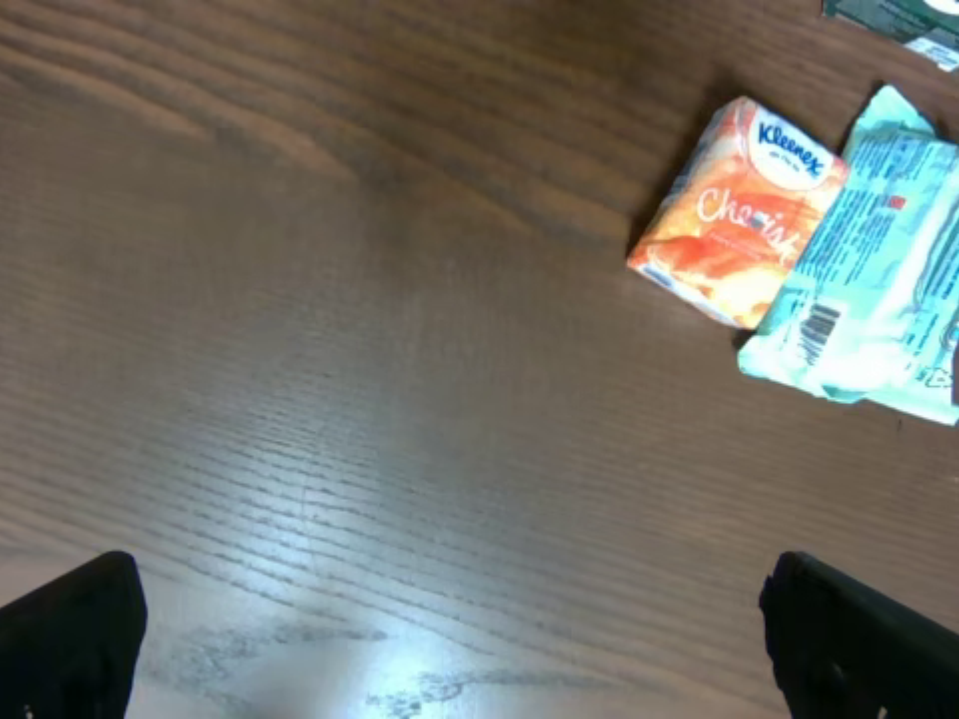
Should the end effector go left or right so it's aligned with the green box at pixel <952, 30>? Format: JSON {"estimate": "right"}
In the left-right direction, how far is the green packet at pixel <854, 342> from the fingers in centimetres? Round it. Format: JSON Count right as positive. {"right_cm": 16}
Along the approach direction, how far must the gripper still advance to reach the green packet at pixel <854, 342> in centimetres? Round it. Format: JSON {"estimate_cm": 16}
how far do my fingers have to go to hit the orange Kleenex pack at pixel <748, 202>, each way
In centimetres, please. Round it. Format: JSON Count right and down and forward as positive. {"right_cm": 11, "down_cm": -2, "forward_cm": 17}
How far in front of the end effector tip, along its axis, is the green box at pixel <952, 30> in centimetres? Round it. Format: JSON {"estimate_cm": 21}
